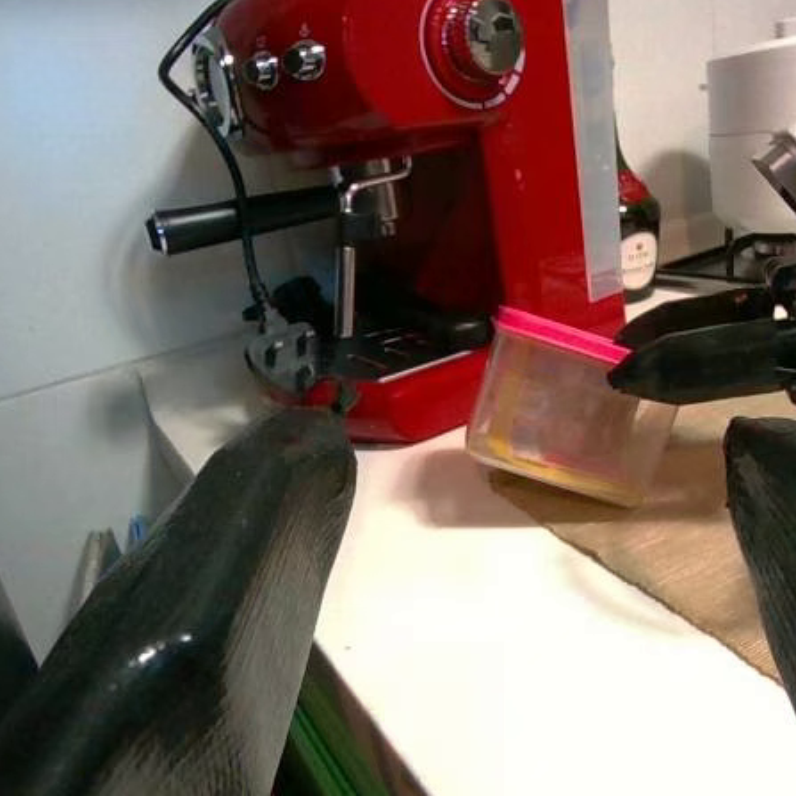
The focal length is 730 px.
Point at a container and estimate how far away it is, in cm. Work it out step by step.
Position in the image: (551, 422)
Opposite edges: (484, 381), (667, 439)
Apparent size = sqrt((667 - 484)**2 + (439 - 381)**2) = 192 px
Real size ~ 8.9 cm
Distance from the camera = focal length * real size / apparent size = 730 * 8.9 / 192 = 33.8 cm
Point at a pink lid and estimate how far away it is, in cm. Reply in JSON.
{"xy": [519, 323], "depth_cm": 32.3}
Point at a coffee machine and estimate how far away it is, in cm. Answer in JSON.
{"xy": [444, 82], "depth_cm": 42.7}
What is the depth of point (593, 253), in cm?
52.9
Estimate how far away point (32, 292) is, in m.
0.538
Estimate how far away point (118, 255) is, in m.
0.568
